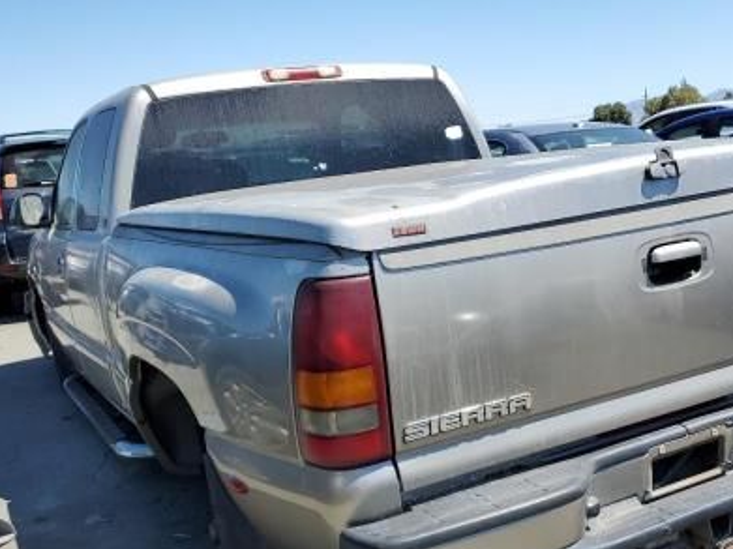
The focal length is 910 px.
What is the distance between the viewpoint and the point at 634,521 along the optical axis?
249cm

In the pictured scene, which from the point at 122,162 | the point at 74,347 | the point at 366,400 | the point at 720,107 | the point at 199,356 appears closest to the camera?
the point at 366,400

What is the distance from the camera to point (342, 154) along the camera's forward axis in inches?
173

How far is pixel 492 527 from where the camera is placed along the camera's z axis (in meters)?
2.26

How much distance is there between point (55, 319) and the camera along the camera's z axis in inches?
234

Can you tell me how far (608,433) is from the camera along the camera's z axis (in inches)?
102

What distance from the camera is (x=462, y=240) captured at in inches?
93.0

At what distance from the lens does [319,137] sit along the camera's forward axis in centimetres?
438

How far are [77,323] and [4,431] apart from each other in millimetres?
1697

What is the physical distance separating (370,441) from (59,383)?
19.1ft

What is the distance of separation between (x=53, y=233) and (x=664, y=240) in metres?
4.01

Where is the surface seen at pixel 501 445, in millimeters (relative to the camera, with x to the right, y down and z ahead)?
(364, 461, 2433)

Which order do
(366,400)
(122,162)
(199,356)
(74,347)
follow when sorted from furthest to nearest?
(74,347) > (122,162) > (199,356) > (366,400)

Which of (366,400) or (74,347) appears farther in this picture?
(74,347)

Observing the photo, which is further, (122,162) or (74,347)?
(74,347)

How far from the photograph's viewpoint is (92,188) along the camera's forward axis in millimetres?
4575

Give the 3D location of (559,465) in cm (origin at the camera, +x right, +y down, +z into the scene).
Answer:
(54, 53, 248)

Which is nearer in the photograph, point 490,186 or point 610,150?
point 490,186

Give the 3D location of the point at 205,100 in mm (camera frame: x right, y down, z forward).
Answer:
(-713, -775, 4213)

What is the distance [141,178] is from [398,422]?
2.20m

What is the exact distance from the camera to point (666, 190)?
261 centimetres

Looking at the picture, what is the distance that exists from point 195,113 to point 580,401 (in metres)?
2.40

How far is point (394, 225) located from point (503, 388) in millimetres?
531
